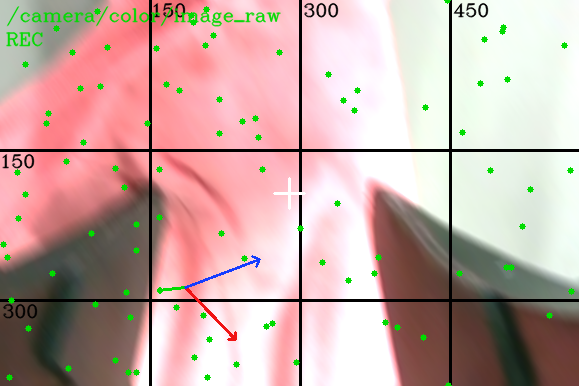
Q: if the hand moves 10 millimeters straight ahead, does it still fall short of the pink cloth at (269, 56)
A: Yes
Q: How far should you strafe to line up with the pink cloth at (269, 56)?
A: Right by 1 millimeter
